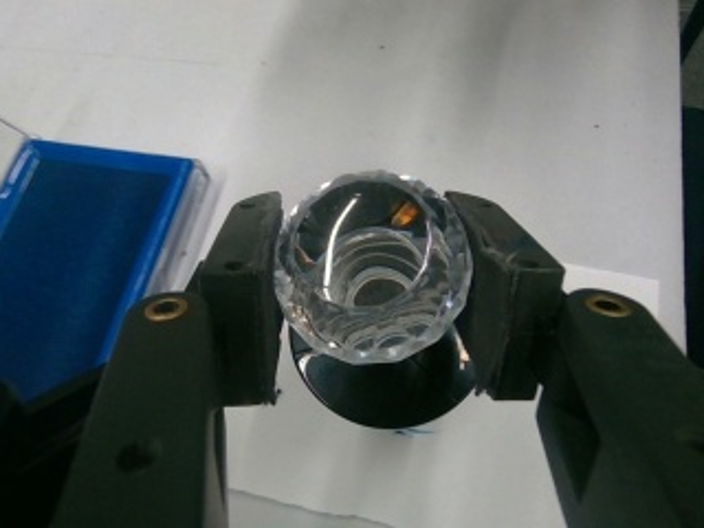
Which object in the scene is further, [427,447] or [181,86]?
[181,86]

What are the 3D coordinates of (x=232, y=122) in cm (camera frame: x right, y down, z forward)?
(-5.6, -6.7, 22.3)

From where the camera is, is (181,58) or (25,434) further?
(181,58)

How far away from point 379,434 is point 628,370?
0.116 metres

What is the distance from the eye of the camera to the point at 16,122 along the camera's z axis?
23.8 cm

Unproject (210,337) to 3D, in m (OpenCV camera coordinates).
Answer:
(-0.021, 0.011, 0.070)

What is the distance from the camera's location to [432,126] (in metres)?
0.210

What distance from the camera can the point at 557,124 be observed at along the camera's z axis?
0.204 metres

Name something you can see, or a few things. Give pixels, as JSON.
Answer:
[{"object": "stamp", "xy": [375, 273]}]

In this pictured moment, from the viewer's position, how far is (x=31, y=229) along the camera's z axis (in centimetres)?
19.4

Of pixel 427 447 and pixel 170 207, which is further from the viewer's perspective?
pixel 170 207

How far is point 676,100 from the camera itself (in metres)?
0.202

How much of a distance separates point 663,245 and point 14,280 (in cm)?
25.1

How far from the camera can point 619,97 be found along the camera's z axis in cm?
20.5

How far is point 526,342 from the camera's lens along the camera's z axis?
7.9 centimetres

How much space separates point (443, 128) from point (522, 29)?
6.7 centimetres

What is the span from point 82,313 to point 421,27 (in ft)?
0.650

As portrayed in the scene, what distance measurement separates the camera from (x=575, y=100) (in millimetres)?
207
